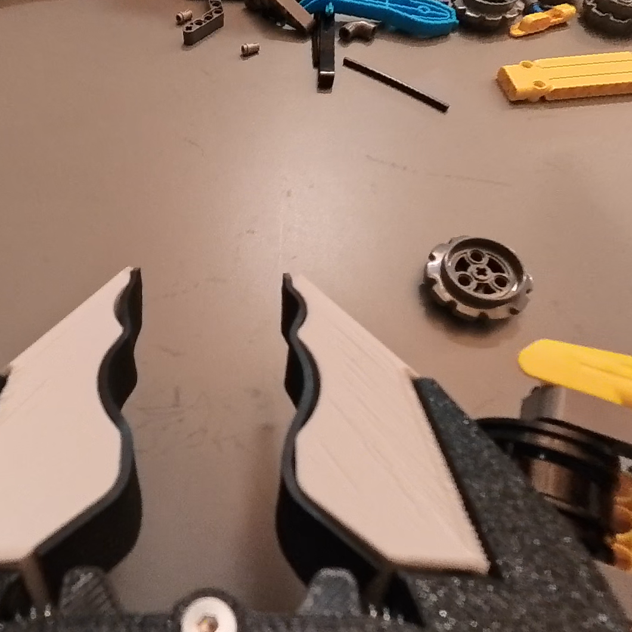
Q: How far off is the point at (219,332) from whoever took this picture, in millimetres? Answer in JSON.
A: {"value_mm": 190}
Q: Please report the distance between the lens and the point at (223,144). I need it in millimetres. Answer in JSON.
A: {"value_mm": 242}
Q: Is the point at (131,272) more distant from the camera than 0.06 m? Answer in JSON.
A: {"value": true}
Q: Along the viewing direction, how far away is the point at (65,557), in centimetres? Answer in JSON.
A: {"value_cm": 5.8}
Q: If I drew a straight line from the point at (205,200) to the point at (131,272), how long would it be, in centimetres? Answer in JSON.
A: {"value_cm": 11.0}
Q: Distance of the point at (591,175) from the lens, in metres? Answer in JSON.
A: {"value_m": 0.261}
